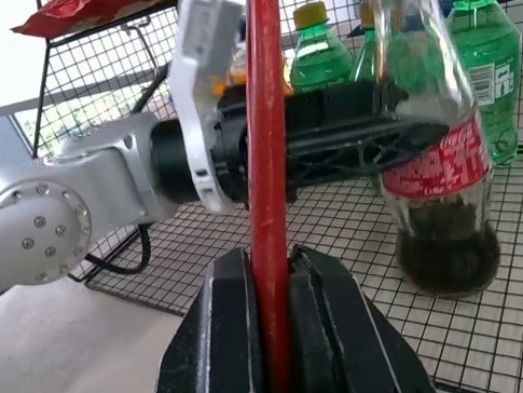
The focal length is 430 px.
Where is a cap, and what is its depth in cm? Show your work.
Location: (311, 14)
Edge pixels: (294, 19), (325, 9)
Size in pixels = √((325 - 294)² + (19 - 9)²) = 33 px
Real size ≈ 2.7 cm
Distance = focal length × real size / size in pixels = 430 × 2.7 / 33 = 35.2 cm
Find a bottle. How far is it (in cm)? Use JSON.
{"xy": [485, 36], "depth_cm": 29.2}
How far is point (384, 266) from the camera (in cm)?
30.2
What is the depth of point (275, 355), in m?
0.07
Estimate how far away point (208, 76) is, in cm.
19.7
